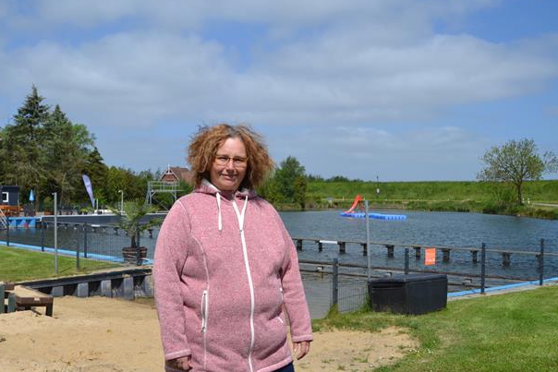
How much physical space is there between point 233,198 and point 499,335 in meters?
6.03

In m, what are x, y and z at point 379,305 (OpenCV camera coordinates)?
(1.66, 1.98, 10.20)

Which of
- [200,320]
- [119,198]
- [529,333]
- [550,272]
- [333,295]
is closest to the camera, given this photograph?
[200,320]

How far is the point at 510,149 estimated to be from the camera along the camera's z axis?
72687mm

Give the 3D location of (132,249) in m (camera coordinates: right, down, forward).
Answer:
(-4.39, 1.91, 18.20)

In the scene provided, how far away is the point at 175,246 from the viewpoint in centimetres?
252

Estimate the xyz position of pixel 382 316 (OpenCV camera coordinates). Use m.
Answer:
(1.62, 2.05, 9.67)

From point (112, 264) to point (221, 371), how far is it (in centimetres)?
1559

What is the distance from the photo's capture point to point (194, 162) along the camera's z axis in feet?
9.13

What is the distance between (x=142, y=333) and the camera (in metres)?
8.53

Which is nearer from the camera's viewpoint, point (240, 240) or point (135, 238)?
point (240, 240)

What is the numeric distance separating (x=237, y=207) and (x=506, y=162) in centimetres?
7508

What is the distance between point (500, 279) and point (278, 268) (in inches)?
739

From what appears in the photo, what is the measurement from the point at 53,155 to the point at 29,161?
91.7 inches

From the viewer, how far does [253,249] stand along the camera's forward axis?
2.63 m

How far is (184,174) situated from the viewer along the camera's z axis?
3.38 m

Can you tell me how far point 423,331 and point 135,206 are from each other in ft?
42.2

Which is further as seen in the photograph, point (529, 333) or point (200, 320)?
point (529, 333)

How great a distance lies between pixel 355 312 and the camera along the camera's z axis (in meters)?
10.4

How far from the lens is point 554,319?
8.81 m

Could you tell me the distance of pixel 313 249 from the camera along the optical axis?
113 ft

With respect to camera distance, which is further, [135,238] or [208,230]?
[135,238]

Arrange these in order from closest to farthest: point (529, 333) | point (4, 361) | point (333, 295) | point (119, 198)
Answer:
point (4, 361), point (529, 333), point (333, 295), point (119, 198)
